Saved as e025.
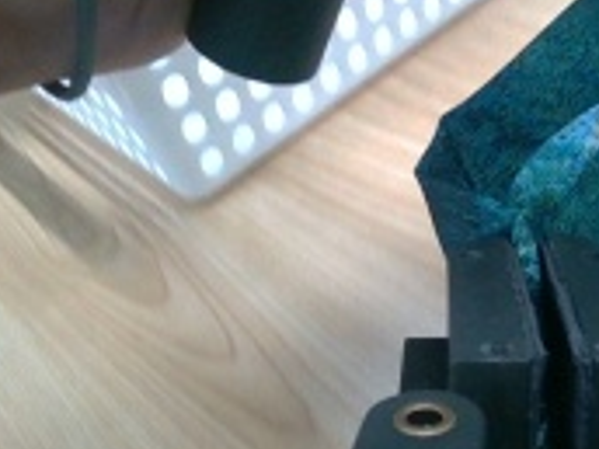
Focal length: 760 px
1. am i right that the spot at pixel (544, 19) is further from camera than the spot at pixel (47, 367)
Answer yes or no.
Yes.
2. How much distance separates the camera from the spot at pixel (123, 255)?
About 280 mm.
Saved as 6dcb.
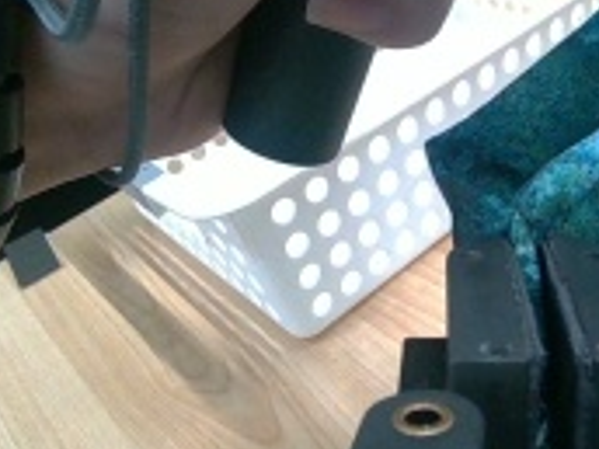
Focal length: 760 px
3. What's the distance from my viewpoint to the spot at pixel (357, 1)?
About 127 mm.
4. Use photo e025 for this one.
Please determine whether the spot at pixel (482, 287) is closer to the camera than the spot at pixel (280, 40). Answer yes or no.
Yes.
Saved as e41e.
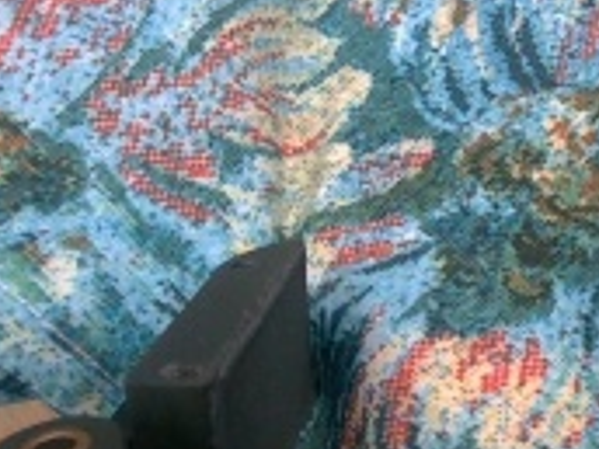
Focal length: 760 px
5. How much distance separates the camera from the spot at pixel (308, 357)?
About 91 mm.
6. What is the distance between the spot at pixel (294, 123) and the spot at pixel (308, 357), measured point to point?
About 54 mm.
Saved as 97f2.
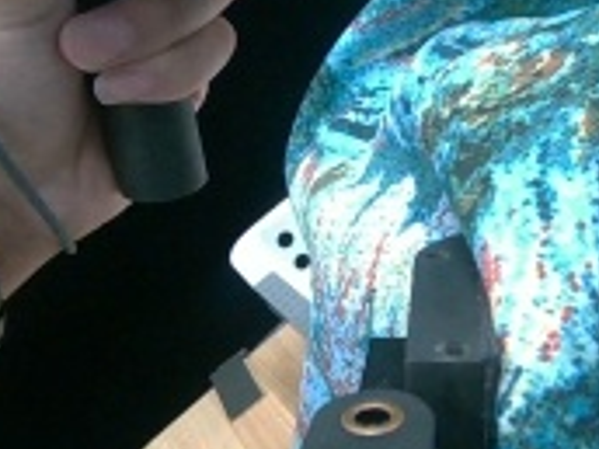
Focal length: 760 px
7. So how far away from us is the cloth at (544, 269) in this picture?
About 86 mm.
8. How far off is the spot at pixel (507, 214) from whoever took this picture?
About 92 mm.
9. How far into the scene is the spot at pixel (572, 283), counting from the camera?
About 84 mm.
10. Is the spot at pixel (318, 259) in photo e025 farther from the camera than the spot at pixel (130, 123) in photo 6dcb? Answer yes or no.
Yes.
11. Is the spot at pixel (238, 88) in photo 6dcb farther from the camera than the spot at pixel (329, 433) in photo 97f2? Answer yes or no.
Yes.
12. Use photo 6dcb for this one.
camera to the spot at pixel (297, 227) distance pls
About 265 mm.
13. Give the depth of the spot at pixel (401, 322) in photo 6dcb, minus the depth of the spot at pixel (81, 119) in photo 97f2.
65 mm.
